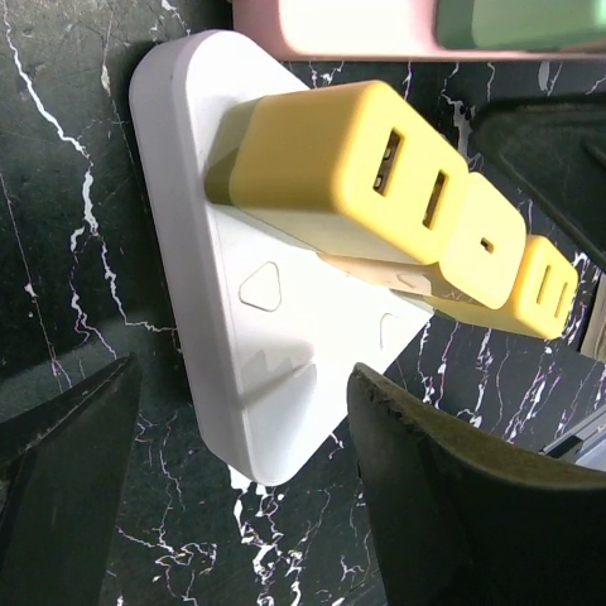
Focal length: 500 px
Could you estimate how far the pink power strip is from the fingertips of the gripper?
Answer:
10.1 centimeters
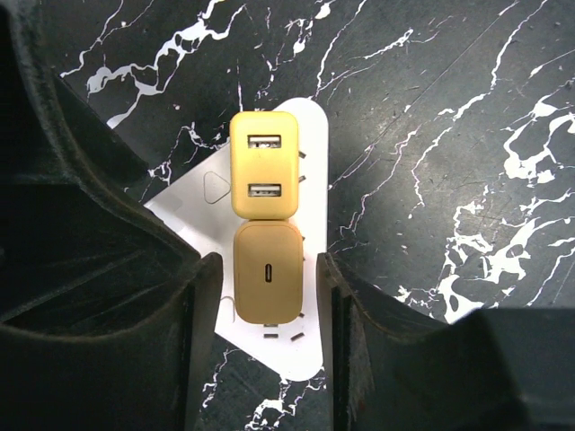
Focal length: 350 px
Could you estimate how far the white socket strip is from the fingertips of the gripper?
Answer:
5.5 centimeters
